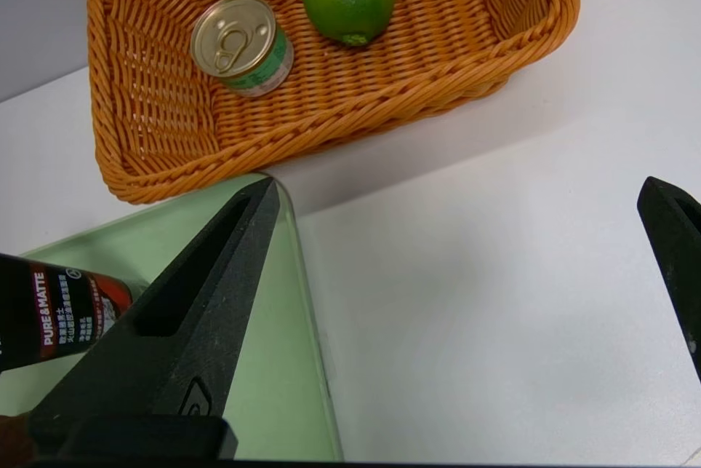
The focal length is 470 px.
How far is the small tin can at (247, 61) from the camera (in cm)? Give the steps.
Real size ≈ 7.3 cm
Endpoints: (215, 4), (266, 93)
Size in pixels = √((266 − 215)² + (93 − 4)²) = 103 px
Distance from the camera = focal length × real size ÷ size in pixels = 470 × 7.3 ÷ 103 = 33.3 cm
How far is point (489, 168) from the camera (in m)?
0.325
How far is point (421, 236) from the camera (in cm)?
32.4
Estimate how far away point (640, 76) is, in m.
0.318
